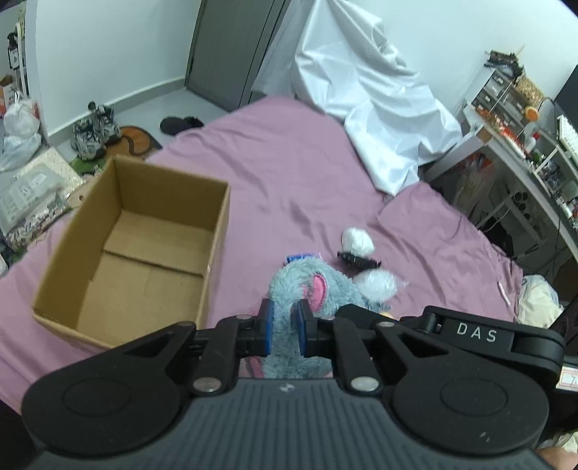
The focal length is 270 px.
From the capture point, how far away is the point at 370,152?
0.560m

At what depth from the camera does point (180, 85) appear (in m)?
1.315

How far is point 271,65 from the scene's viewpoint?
70.5 centimetres

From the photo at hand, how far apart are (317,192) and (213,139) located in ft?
0.678

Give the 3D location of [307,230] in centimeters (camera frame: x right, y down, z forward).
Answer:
(3.0, -1.7, 38.7)

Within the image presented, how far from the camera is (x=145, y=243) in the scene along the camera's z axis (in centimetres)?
29.9

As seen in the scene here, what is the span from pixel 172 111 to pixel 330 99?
0.954 m

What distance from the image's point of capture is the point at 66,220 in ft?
0.893

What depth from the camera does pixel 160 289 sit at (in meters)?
0.280

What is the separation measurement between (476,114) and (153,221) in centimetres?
77.8

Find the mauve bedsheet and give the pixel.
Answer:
(289, 174)

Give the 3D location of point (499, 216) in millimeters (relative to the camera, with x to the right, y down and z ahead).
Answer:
(781, -92, 755)

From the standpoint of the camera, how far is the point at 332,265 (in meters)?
0.369

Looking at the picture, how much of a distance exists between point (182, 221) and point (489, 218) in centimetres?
101.8

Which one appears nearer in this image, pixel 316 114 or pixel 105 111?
pixel 316 114

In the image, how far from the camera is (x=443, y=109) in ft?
2.020

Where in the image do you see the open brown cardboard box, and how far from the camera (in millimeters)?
(137, 250), 291 millimeters

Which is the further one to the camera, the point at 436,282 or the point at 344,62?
the point at 344,62

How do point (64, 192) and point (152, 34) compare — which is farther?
point (152, 34)
